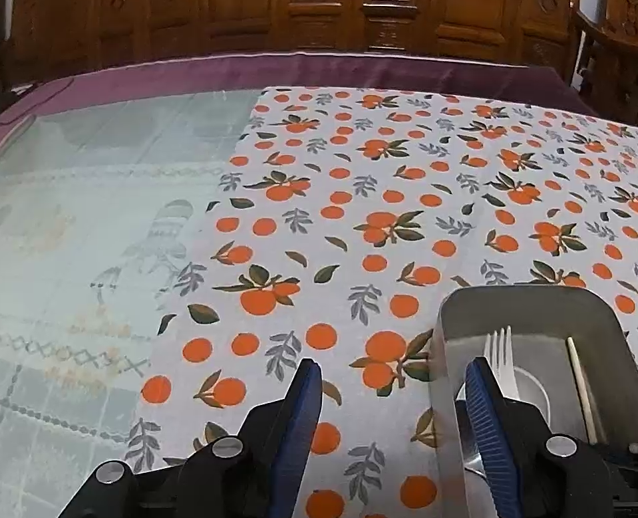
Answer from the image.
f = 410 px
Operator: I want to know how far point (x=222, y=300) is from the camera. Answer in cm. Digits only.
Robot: 30.9
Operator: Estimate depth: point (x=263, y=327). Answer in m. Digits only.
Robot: 0.291
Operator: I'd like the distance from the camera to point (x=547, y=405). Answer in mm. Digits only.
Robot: 225
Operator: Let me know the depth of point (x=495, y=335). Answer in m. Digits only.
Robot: 0.262
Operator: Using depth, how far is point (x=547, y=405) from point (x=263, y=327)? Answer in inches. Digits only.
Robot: 8.0
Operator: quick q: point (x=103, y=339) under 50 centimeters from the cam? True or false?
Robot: True
